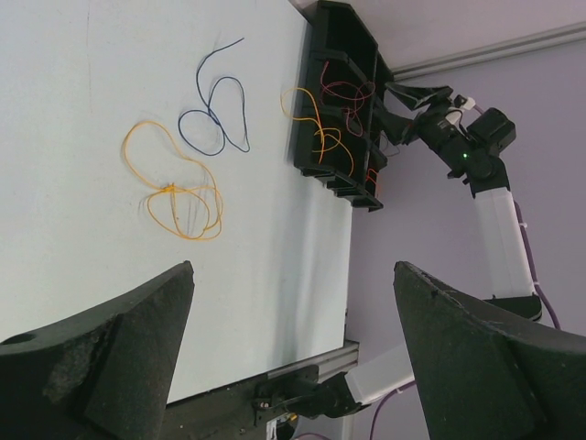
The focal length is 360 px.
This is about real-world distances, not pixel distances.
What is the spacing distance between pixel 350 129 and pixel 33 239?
57.7cm

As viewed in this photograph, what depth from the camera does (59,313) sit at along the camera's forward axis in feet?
1.199

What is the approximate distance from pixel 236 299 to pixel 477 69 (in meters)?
0.792

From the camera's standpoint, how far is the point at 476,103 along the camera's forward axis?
33.84 inches

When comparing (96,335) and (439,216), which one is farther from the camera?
(439,216)

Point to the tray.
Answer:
(352, 37)

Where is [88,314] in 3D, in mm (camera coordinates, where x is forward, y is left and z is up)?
(91, 53, -24)

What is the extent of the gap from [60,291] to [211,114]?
0.309 m

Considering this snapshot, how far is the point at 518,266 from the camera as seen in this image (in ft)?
1.717

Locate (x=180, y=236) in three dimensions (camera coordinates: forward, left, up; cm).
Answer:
(48.9, 15.8, -1.8)

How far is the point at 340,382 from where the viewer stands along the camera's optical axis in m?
0.601

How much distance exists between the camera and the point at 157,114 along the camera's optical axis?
1.498 ft

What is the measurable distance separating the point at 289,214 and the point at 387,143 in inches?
16.70

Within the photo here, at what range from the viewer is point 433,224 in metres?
0.876

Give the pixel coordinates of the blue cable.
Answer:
(215, 110)

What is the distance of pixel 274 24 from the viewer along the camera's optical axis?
65.5cm

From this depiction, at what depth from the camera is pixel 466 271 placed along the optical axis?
82.3 cm

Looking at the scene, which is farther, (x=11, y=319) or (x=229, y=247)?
(x=229, y=247)
